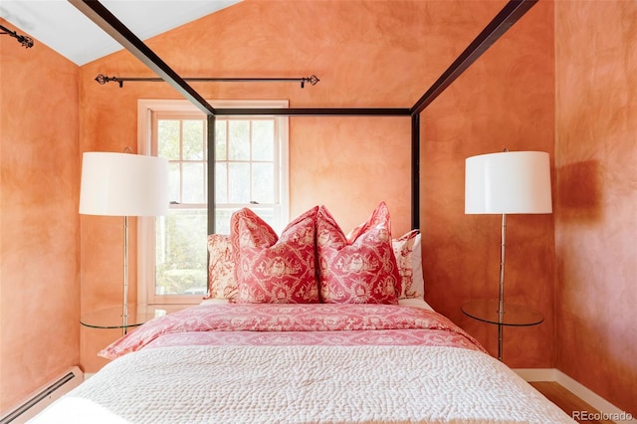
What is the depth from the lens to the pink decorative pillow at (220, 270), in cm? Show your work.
Edges: (222, 234), (221, 299)
Actual size across the line of sight ≈ 38.3 cm
Size in pixels = √((222 - 221)² + (299 - 234)²) = 65 px
Focal length ≈ 360 px
Distance = focal length · actual size / size in pixels = 360 · 38.3 / 65 = 212.1 cm
